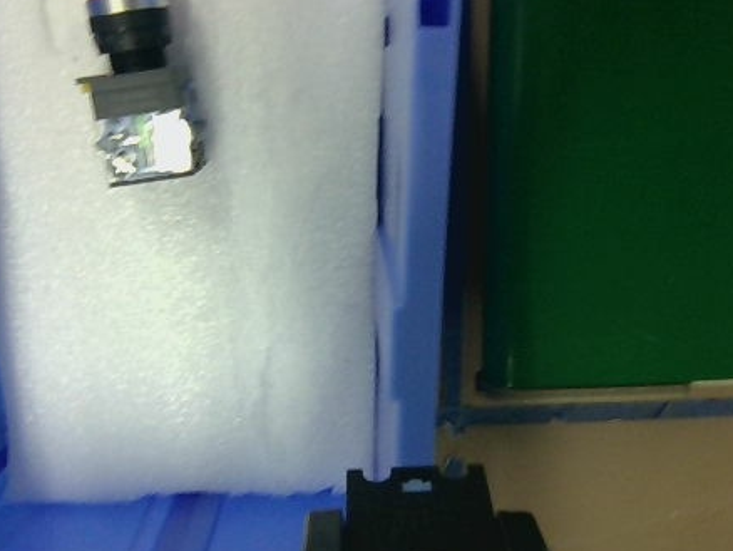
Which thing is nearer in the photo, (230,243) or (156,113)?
(156,113)

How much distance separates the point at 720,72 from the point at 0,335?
0.985 feet

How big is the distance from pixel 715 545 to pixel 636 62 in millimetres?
266

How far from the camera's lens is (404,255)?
0.22 m

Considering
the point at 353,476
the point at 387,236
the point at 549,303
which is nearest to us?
the point at 353,476

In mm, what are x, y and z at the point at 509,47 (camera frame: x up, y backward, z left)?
(79, -271, -50)

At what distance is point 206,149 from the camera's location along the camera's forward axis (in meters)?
0.32

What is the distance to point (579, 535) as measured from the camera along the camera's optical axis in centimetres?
39.9

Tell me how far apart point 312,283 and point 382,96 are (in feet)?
0.27

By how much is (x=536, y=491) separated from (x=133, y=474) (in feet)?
0.65

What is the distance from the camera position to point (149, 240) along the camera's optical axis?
32.2 cm

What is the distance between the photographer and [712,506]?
39.8cm

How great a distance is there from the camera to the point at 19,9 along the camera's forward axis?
11.88 inches

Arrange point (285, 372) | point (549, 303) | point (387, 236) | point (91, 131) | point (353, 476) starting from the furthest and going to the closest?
point (285, 372), point (91, 131), point (549, 303), point (387, 236), point (353, 476)

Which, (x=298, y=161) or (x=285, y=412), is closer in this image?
(x=298, y=161)

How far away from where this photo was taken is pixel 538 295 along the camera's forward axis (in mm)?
291

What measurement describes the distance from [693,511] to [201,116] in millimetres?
310

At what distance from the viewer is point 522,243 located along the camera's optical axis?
0.939 feet

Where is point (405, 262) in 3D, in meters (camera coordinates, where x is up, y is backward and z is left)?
(0.004, -0.218, -0.011)

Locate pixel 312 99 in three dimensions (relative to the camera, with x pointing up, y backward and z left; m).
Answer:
(0.071, -0.312, 0.022)

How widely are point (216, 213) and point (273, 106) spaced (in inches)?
1.96

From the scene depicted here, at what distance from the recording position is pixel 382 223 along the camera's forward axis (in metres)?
0.30
